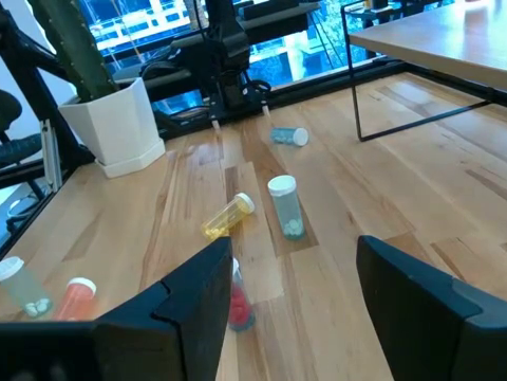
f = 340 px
Question: If the white cap @ (x=11, y=265) stays put, does the white planter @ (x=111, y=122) need a nudge closer to the camera or farther from the camera to meet it?
Answer: closer

Question: The white planter narrower than 0.3 m? (yes/no)
Answer: Yes.

Question: To place the white planter at the white cap @ (x=11, y=265), would a person move it down or up in the picture?
Answer: down

